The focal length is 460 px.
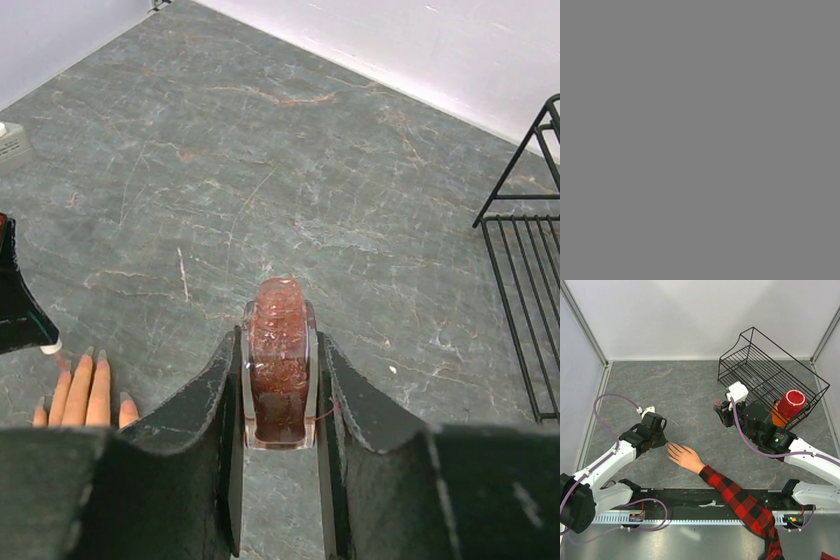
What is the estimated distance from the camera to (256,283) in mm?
471

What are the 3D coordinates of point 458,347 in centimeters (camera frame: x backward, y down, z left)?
(-43.0, 6.4, -17.1)

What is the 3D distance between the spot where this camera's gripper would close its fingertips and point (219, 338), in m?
0.299

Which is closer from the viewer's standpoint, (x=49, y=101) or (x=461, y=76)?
(x=461, y=76)

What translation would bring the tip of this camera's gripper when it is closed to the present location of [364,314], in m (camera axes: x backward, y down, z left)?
(-0.301, 0.013, -0.083)

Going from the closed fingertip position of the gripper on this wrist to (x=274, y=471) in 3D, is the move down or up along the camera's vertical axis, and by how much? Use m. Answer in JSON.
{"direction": "down", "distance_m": 0.139}

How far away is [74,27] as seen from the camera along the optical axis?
0.720 meters

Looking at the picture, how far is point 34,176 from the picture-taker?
0.552 m

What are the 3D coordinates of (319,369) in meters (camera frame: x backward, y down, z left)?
(-0.122, 0.024, -0.011)

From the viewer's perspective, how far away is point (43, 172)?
555mm

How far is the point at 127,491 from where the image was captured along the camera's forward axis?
43 mm

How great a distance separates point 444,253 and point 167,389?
1.029 feet

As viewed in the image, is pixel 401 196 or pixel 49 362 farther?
pixel 401 196

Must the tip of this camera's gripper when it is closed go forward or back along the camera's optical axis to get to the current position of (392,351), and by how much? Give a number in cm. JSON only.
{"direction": "forward", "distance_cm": 28.1}

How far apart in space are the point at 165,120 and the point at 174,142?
1.64 inches

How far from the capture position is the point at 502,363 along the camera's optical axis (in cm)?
42.1

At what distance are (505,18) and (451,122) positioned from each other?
12.6 centimetres

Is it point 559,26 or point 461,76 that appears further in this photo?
point 461,76

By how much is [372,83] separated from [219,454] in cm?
64.6

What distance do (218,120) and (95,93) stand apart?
7.26 inches

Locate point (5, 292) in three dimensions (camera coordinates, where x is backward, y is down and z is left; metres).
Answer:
(-0.321, 0.009, 0.192)

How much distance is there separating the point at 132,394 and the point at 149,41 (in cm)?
54.3

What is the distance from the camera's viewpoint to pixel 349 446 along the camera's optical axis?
7.3cm

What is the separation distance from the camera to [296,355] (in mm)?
116

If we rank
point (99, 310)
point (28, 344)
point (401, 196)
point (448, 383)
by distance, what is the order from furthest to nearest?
point (401, 196)
point (99, 310)
point (448, 383)
point (28, 344)

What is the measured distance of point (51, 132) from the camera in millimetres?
591

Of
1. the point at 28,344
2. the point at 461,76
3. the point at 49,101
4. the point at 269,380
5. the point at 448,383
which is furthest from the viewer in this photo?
the point at 49,101
